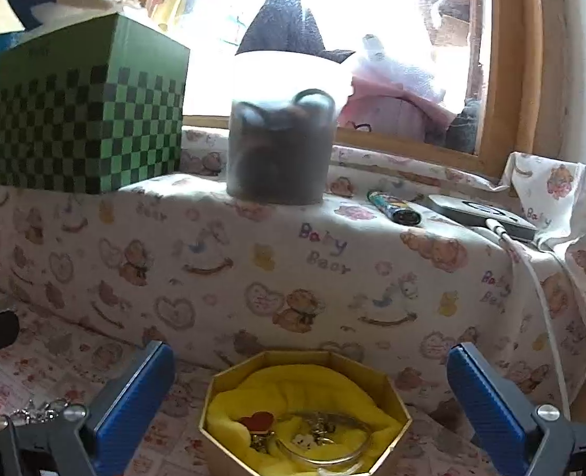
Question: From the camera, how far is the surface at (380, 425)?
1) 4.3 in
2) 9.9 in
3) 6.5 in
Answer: 3

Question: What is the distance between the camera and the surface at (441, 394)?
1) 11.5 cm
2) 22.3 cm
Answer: 2

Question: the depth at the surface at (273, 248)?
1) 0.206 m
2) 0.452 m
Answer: 1

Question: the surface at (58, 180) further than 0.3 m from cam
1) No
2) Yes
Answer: 1

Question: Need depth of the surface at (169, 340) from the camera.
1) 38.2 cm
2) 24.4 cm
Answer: 2

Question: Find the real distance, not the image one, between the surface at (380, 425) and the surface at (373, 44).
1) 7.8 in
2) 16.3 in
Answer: 2

